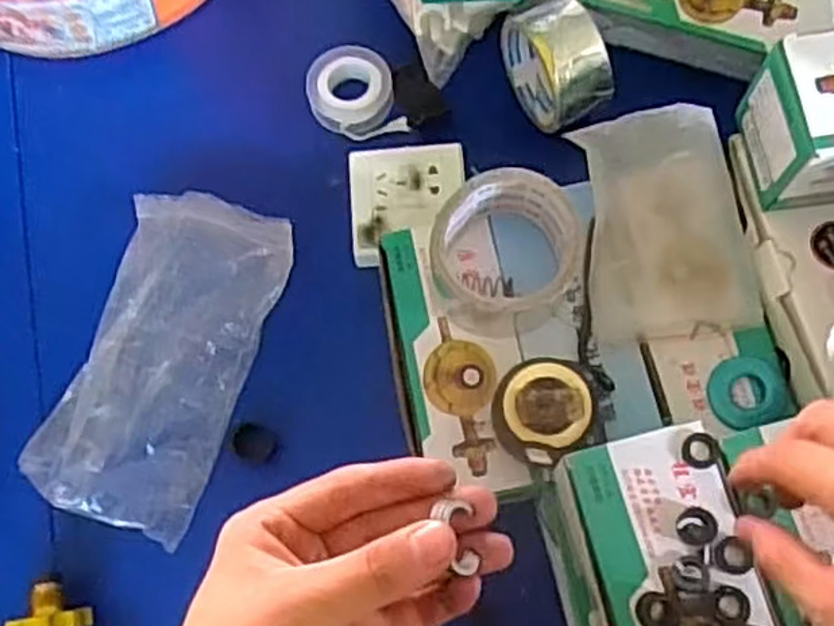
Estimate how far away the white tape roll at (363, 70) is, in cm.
68.4
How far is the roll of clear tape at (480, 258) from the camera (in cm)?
53.5
